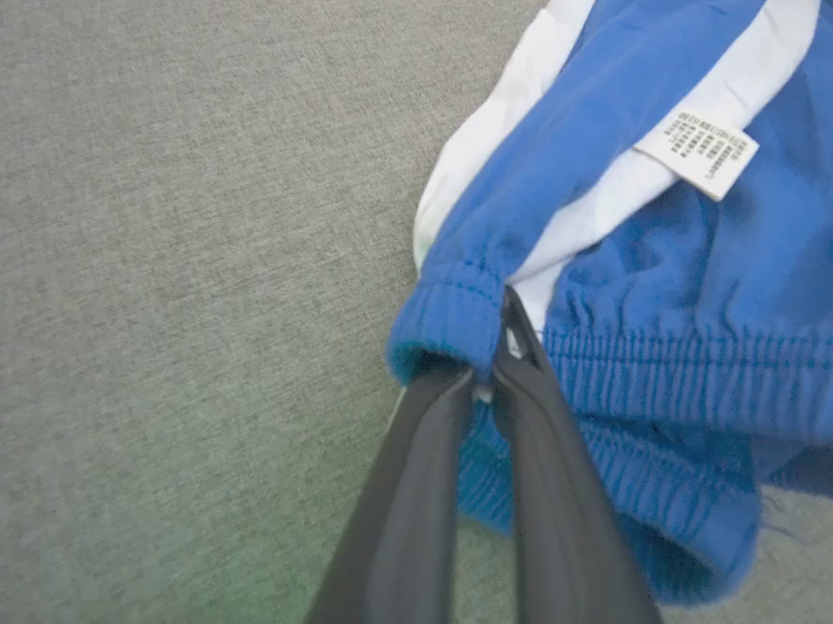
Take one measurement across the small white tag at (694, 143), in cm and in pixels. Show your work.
Actual size ≈ 2.6 cm
Endpoints: (660, 122), (740, 173)
Size in pixels = √((740 - 660)² + (173 - 122)²) = 95 px
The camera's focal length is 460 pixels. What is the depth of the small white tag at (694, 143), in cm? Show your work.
Distance from the camera = focal length × actual size / size in pixels = 460 × 2.6 / 95 = 12.6 cm
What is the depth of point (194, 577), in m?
0.094
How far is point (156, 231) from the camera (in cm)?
12.2
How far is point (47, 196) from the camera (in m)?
0.122
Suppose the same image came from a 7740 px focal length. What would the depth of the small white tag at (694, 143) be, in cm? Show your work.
Distance from the camera = focal length × actual size / size in pixels = 7740 × 2.6 / 95 = 211.8 cm
